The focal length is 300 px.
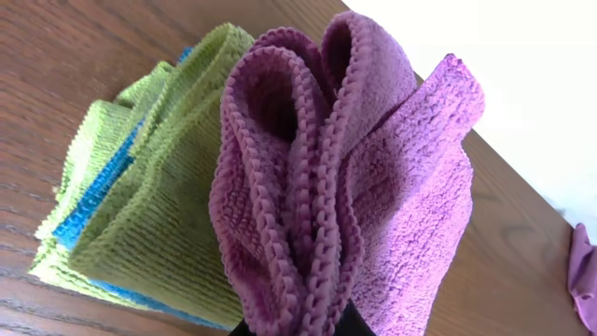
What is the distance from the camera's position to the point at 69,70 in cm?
17.3

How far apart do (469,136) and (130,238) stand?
424 mm

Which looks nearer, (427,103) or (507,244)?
(427,103)

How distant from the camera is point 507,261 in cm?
42.9

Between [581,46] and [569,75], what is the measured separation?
38mm

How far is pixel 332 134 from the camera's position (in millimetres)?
70

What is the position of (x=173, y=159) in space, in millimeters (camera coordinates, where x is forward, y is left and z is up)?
(100, 42, 3)

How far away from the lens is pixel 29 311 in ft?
0.51

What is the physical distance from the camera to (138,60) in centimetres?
19.3

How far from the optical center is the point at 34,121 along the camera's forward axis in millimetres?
162

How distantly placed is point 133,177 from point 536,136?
50.6cm

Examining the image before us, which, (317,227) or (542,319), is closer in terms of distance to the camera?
(317,227)

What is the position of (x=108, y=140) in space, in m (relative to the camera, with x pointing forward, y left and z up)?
(0.141, 0.090, 0.013)

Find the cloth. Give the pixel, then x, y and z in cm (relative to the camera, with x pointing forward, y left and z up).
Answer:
(326, 188), at (6.7, -0.6, -0.4)

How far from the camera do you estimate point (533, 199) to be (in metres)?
0.50

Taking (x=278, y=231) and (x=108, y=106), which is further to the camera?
(x=108, y=106)

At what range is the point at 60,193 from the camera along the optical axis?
0.526 ft

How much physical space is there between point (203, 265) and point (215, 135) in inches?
1.76
